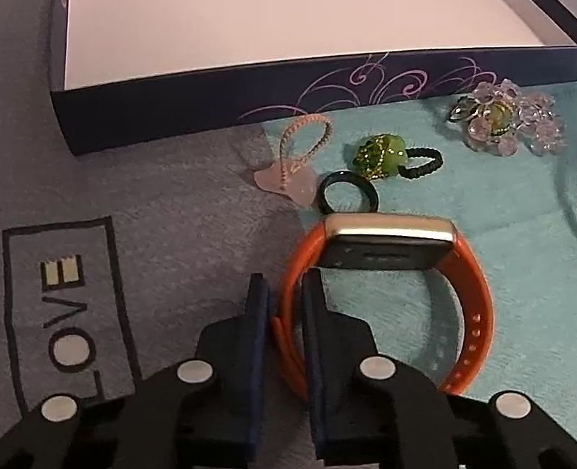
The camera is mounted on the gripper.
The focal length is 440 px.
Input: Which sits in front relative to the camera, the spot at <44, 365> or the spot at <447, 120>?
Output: spot at <44, 365>
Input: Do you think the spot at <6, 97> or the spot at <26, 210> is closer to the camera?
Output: spot at <26, 210>
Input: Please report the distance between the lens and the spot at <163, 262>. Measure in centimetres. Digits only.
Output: 13.5
